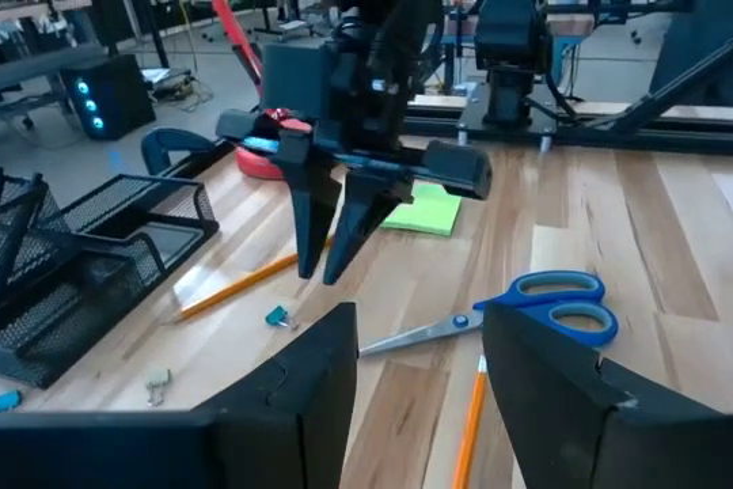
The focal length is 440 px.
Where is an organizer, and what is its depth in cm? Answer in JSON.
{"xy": [148, 215], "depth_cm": 46.6}
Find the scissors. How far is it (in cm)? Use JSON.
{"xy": [546, 306], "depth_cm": 31.8}
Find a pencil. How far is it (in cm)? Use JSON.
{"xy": [471, 428], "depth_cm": 25.2}
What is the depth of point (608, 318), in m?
0.304
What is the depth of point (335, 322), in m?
0.092
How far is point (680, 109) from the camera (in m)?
0.624
